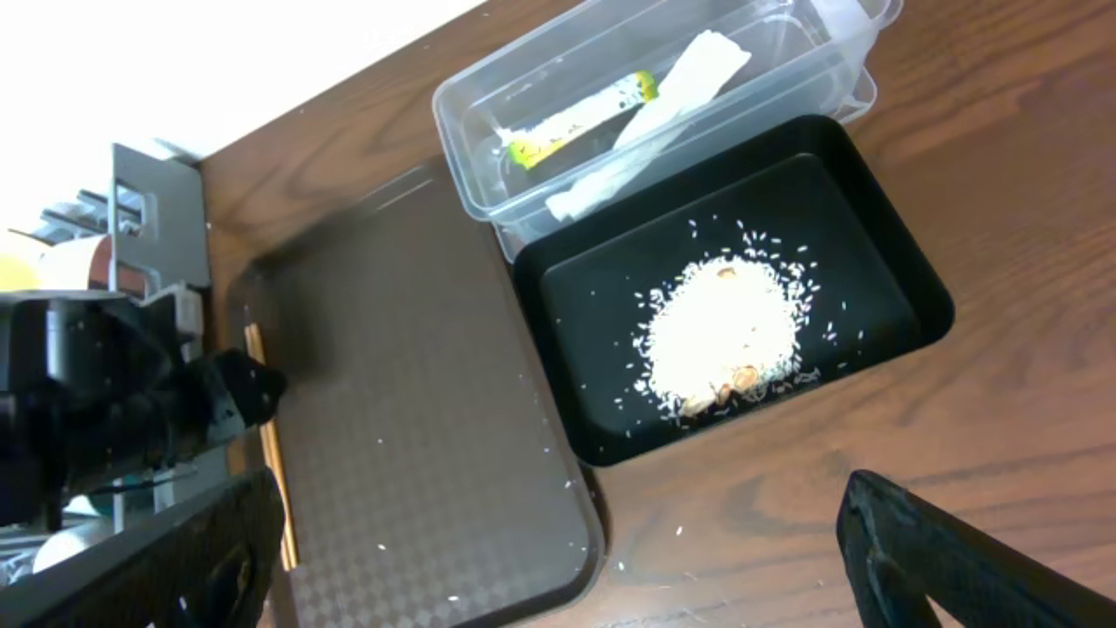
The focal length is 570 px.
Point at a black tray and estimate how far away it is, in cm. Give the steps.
Pixel: (789, 184)
Edge pixels: (541, 354), (899, 217)
Span in pixels = √((899 - 541)² + (354 - 217)²) = 383 px
Actual span ≈ 28.0 cm
Depth = focal length × actual span / span in pixels = 570 × 28.0 / 383 = 41.7 cm
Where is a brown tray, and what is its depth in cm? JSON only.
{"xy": [450, 538], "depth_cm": 46.0}
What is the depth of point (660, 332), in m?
0.45
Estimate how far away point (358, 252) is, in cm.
56.1
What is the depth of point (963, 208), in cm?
40.3
